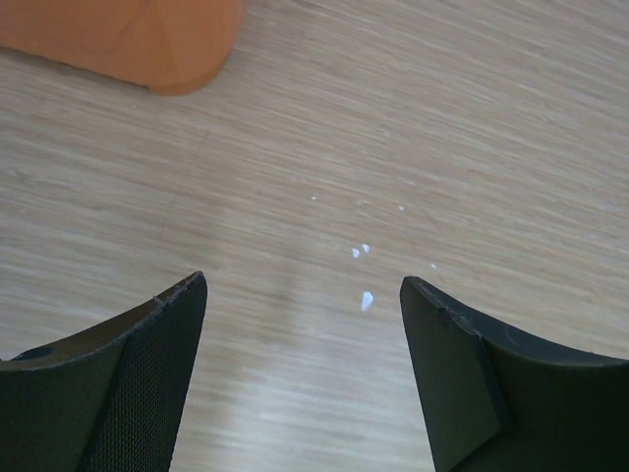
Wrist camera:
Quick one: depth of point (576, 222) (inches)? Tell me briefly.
Measured from the camera, point (576, 222) is 15.3 in away.
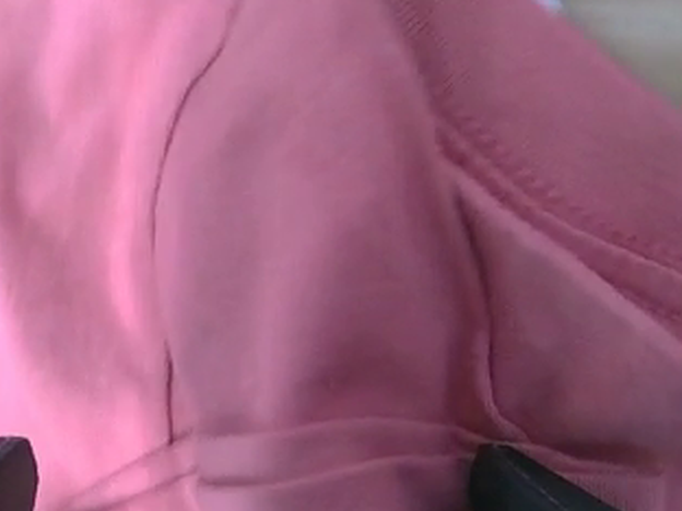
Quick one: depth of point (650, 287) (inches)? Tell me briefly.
Measured from the camera, point (650, 287) is 5.2 in away.
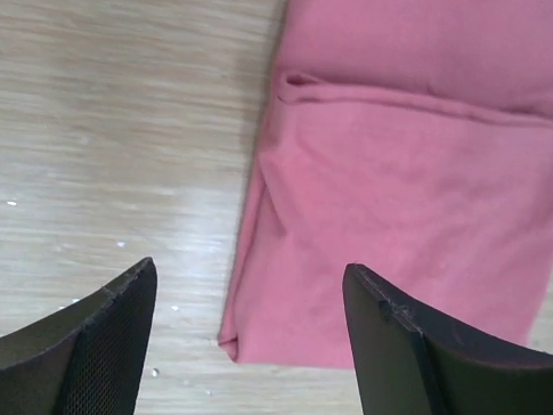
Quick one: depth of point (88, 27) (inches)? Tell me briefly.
Measured from the camera, point (88, 27) is 10.3 in away.
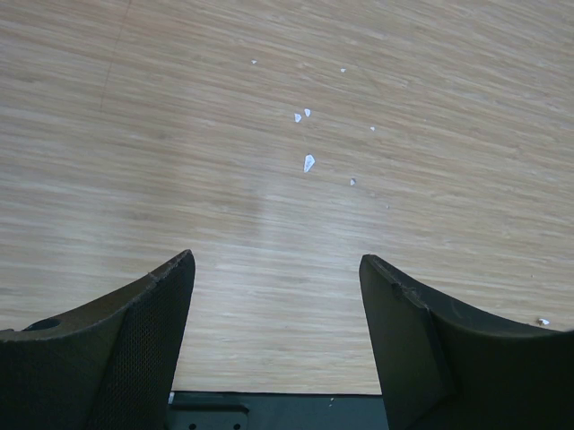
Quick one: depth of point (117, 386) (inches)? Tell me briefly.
Measured from the camera, point (117, 386) is 3.0 in away.
